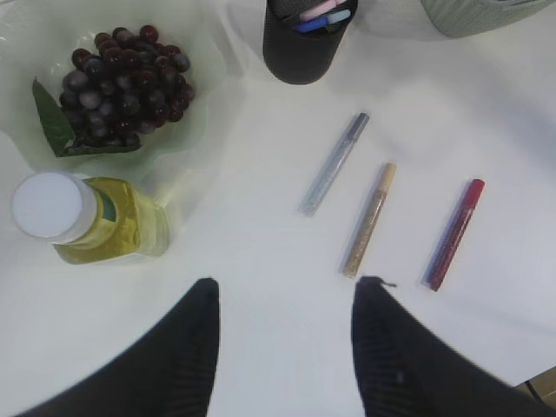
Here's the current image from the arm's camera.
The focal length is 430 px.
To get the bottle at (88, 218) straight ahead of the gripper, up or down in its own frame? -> down
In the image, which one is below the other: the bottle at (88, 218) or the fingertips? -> the fingertips
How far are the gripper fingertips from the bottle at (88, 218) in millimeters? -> 168 millimeters
